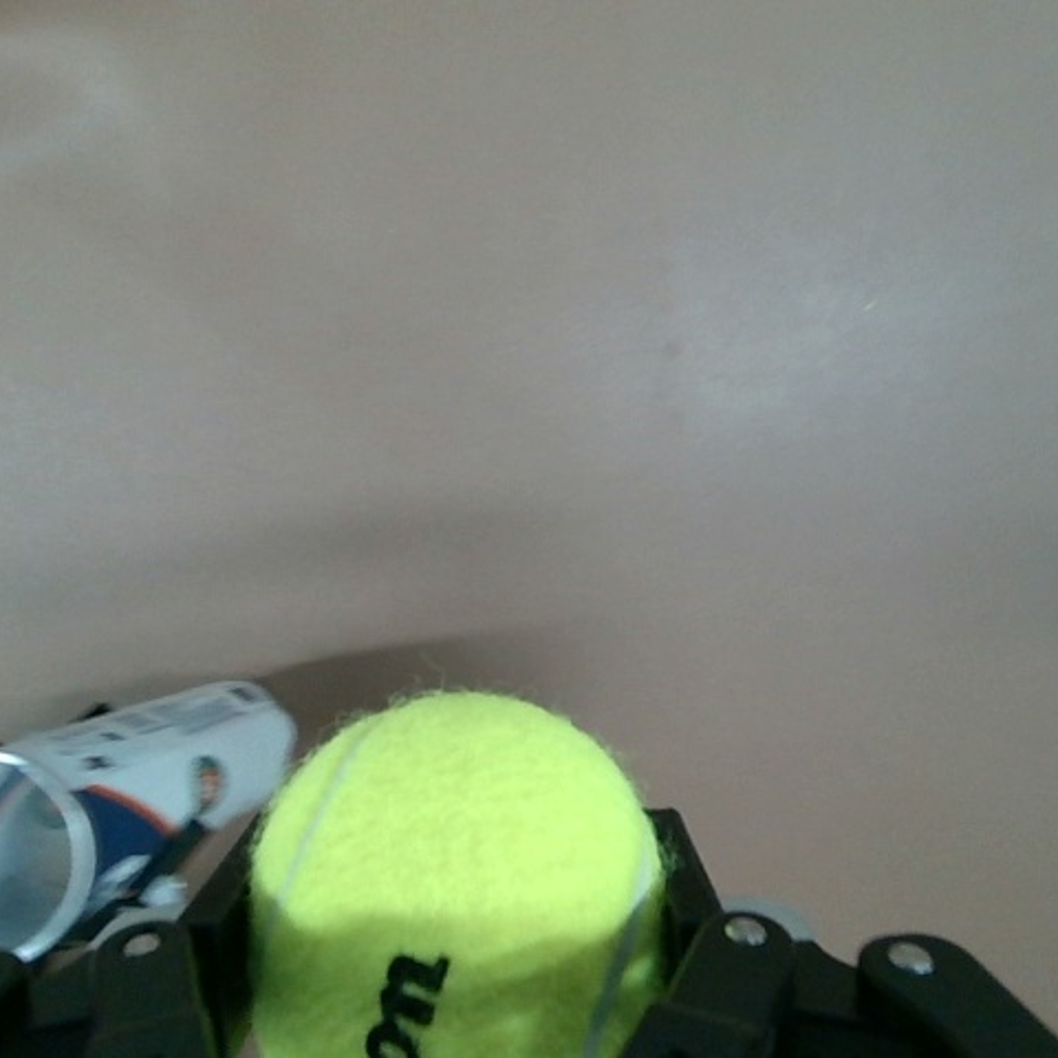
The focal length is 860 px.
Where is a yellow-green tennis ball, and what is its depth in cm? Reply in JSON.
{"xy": [457, 860], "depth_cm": 11.6}
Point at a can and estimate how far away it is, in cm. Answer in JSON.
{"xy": [60, 843], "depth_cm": 31.4}
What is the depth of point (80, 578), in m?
0.514
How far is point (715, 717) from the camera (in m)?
0.509
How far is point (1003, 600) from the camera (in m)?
0.495
